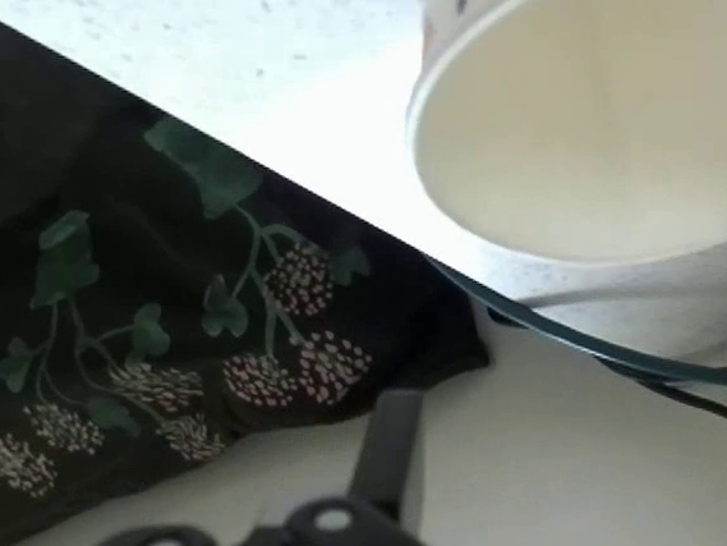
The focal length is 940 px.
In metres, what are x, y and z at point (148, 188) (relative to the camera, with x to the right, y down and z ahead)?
(-0.184, -0.073, 0.859)

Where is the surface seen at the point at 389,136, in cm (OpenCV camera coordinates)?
(1.0, -4.8, 33.5)

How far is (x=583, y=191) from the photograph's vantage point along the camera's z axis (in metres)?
0.20

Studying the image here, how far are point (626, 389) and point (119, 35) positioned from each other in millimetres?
472

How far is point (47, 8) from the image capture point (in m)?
0.29

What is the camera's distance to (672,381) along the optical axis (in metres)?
0.51

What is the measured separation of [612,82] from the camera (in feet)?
0.68

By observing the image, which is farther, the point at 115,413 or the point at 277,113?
the point at 115,413

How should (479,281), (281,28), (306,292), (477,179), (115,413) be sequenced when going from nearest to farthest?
(477,179)
(281,28)
(479,281)
(306,292)
(115,413)

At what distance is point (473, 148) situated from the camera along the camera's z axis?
7.38 inches

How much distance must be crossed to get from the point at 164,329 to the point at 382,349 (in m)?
0.20

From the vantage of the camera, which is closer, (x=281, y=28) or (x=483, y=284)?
(x=281, y=28)

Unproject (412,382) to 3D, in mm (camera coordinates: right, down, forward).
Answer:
(40, 90, 765)

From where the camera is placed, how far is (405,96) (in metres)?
0.32

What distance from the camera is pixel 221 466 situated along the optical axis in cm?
94.0

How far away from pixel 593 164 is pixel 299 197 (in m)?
0.57

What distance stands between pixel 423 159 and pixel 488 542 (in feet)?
1.89

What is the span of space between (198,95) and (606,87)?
0.15 meters

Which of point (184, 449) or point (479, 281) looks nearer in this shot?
point (479, 281)

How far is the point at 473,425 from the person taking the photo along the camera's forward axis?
2.436 ft

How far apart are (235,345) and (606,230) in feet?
2.00

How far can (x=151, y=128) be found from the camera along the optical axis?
0.83 metres

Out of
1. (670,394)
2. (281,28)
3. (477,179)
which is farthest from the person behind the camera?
(670,394)
